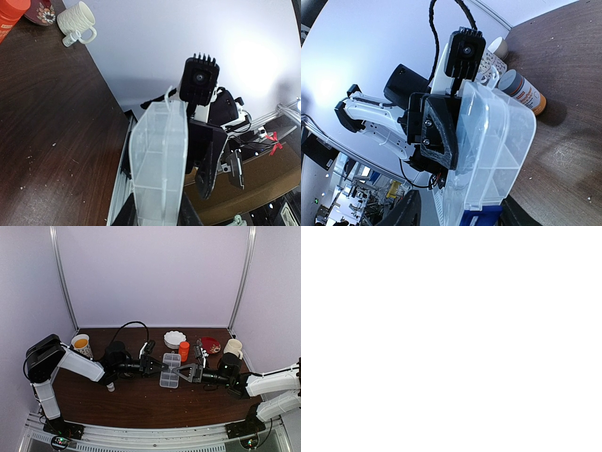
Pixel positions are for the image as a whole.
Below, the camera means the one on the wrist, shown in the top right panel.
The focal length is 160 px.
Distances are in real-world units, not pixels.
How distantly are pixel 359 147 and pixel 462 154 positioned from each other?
0.793m

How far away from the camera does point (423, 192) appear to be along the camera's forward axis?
627 mm

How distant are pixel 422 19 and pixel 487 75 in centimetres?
43.9

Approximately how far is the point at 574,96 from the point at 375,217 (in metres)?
4.499

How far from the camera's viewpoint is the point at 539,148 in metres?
0.273

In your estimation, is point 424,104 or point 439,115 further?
point 424,104

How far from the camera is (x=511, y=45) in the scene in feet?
2.047

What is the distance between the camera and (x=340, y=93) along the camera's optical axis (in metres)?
0.642

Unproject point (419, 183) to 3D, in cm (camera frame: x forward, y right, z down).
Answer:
(72.5, -17.1, 35.3)

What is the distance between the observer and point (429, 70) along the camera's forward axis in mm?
732

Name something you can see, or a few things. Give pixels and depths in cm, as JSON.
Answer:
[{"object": "grey-capped bottle", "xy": [522, 91], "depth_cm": 28.4}]

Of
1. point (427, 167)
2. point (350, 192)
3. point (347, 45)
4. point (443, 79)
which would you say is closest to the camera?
point (443, 79)

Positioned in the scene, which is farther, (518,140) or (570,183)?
(570,183)

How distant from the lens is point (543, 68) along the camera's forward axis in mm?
371

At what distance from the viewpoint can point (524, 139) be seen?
60 millimetres

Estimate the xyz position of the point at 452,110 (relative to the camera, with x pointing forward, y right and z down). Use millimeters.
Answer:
(171, -1, -2)

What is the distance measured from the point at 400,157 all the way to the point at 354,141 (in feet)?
1.224

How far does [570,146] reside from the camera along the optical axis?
214 millimetres
